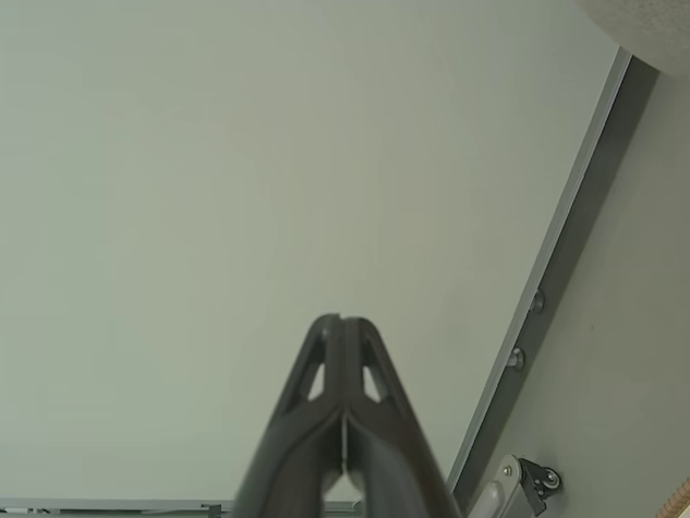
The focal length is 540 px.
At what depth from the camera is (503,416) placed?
0.912 meters

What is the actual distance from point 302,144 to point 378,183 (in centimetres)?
10.5

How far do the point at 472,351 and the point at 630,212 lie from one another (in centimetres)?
28.5

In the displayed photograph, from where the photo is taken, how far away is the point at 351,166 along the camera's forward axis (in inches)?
25.38

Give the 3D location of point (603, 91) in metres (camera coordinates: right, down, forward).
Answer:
(0.304, -0.197, 0.646)

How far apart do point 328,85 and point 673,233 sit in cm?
42.4

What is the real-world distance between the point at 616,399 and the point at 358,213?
401 mm

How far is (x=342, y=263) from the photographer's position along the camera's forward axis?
701 mm

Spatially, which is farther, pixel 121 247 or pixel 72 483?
pixel 72 483

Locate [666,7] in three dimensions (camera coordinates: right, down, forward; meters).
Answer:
(0.146, -0.114, 0.249)

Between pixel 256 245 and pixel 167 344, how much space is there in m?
0.191

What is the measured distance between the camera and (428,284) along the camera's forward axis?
735 millimetres

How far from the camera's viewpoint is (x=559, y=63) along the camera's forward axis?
62.3 cm

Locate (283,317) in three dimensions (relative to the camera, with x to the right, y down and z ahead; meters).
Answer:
(-0.083, 0.081, 0.725)

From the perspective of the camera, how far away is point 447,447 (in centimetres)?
89.4

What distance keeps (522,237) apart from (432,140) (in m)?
0.191

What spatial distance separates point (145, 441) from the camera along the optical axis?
2.569 feet

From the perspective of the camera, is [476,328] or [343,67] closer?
[343,67]

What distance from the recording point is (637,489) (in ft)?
2.037

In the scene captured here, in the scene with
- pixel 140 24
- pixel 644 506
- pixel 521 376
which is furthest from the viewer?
pixel 521 376

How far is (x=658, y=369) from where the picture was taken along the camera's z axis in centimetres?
61.1

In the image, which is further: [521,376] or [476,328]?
[521,376]

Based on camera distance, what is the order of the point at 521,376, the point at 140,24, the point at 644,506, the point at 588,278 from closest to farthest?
the point at 140,24
the point at 644,506
the point at 588,278
the point at 521,376
